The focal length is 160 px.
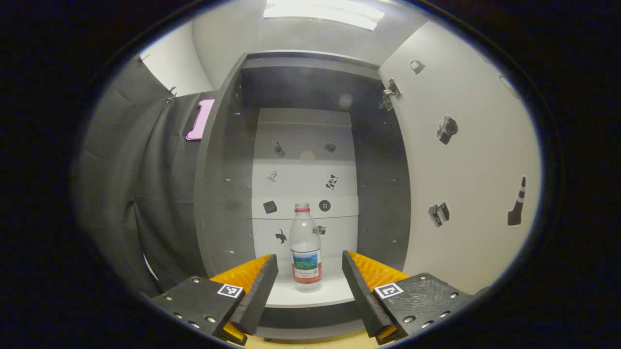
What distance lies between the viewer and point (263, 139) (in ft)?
1.731

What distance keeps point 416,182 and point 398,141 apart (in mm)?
120

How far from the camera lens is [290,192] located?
0.501 metres

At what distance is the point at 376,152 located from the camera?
0.407 meters

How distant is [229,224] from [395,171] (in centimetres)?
38.3

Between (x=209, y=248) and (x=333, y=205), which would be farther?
(x=333, y=205)

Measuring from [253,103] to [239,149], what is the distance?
8.72 inches

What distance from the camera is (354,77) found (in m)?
0.323

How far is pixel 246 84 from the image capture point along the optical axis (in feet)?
1.066

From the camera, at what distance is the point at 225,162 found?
0.839 ft

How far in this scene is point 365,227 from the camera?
1.486ft

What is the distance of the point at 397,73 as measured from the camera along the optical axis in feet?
0.782

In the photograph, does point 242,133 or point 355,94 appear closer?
point 242,133

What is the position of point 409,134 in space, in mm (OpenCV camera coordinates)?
(197, -94, 249)

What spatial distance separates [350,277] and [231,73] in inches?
16.58

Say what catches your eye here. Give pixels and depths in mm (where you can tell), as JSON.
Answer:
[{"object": "cabinet door", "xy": [465, 160]}, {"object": "clear ribbed plastic bottle", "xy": [305, 247]}, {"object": "white cabinet", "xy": [228, 184], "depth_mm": 275}]

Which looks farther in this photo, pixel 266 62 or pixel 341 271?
pixel 341 271

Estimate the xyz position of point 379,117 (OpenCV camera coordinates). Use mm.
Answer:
(195, -187, 374)
